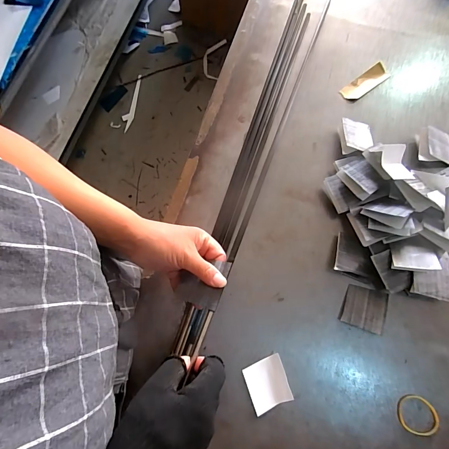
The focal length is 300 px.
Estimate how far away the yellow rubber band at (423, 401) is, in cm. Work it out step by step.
Edge pixels: (397, 415), (438, 415)
Real span ≈ 5.2 cm
Span in pixels = 438 − 397 = 41 px
Distance = focal length × real span ÷ span in pixels = 300 × 5.2 ÷ 41 = 38.0 cm
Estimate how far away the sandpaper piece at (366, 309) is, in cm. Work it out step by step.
Edge pixels: (342, 303), (386, 315)
Real span ≈ 6.3 cm
Span in pixels = √((386 − 342)² + (315 − 303)²) = 46 px
Distance = focal length × real span ÷ span in pixels = 300 × 6.3 ÷ 46 = 41.1 cm
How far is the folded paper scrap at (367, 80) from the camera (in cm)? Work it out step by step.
Edge pixels: (343, 98), (385, 68)
Real span ≈ 8.6 cm
Span in pixels = √((385 − 343)² + (98 − 68)²) = 52 px
Distance = focal length × real span ÷ span in pixels = 300 × 8.6 ÷ 52 = 49.6 cm
